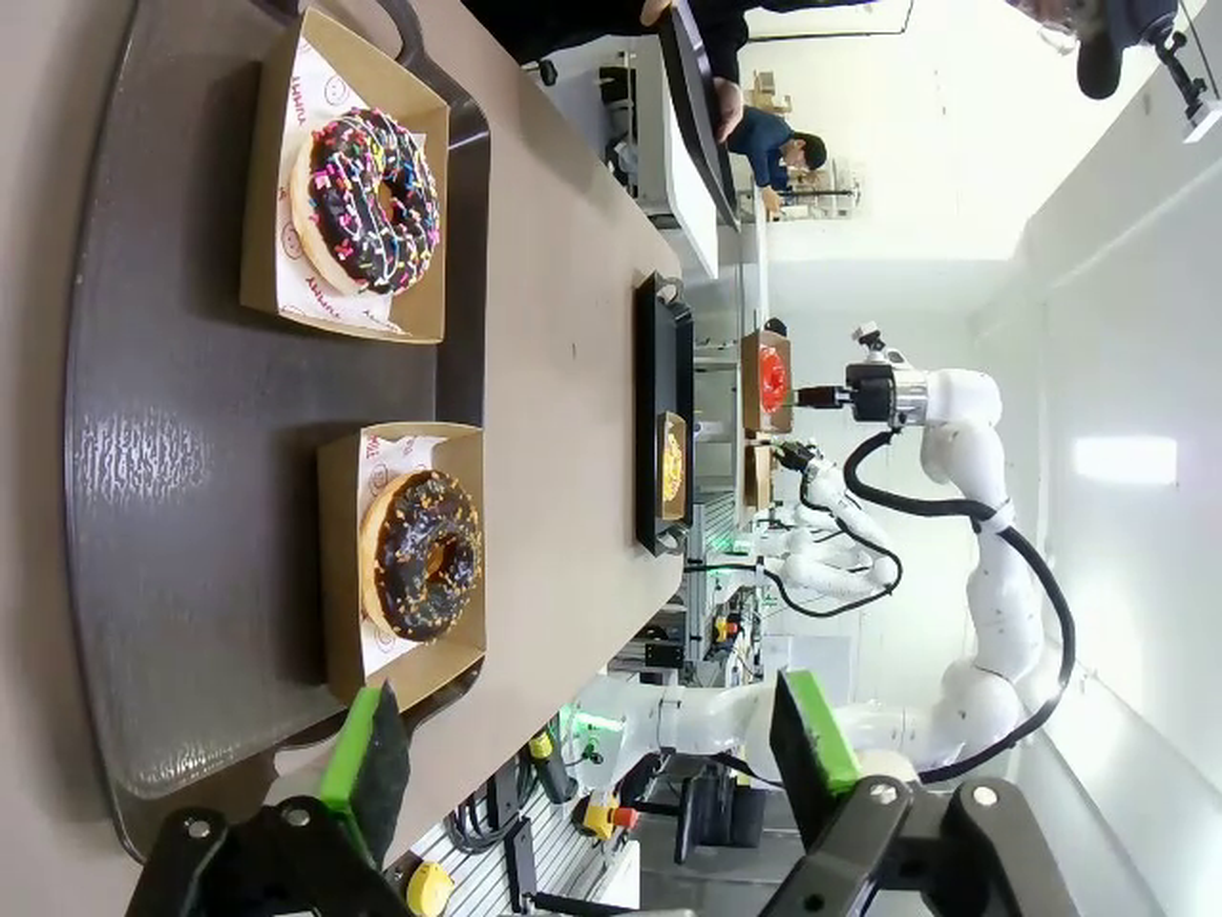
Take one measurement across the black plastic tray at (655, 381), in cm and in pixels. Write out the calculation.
Actual span ≈ 40.3 cm
Edges: (664, 279), (664, 553)
Span in the image = 553 - 279 = 274 px
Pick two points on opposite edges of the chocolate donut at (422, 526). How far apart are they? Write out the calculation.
Actual span ≈ 9.0 cm
Edges: (421, 472), (421, 640)
Span in the image = 640 - 472 = 168 px
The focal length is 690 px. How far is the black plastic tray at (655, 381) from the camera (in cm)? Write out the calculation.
Distance = focal length · actual span / span in the image = 690 · 40.3 / 274 = 101.5 cm
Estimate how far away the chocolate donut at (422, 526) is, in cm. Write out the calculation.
Distance = focal length · actual span / span in the image = 690 · 9.0 / 168 = 37.0 cm
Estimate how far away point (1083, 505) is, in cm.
294.3
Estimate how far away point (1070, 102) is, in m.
3.16
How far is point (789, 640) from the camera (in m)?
3.31
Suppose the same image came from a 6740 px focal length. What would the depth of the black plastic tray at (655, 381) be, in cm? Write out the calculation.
Distance = focal length · actual span / span in the image = 6740 · 40.3 / 274 = 991.3 cm
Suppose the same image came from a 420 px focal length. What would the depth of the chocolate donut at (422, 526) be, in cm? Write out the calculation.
Distance = focal length · actual span / span in the image = 420 · 9.0 / 168 = 22.5 cm
